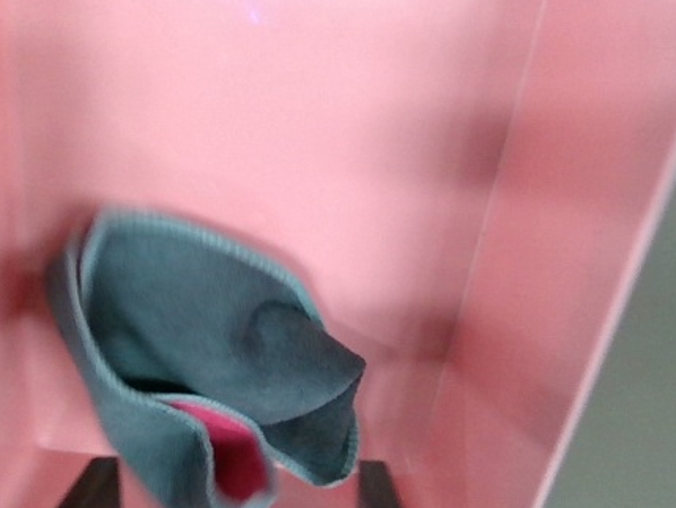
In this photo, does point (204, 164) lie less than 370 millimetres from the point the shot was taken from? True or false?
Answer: True
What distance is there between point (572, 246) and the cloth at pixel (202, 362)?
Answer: The distance is about 168 millimetres.
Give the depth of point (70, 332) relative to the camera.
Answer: It's 271 millimetres away.
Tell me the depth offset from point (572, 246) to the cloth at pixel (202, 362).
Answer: By about 44 millimetres.
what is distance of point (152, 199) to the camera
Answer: Maybe 277 millimetres.
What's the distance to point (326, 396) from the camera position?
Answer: Roughly 296 millimetres from the viewpoint.
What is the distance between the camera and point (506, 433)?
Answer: Depth: 275 millimetres.
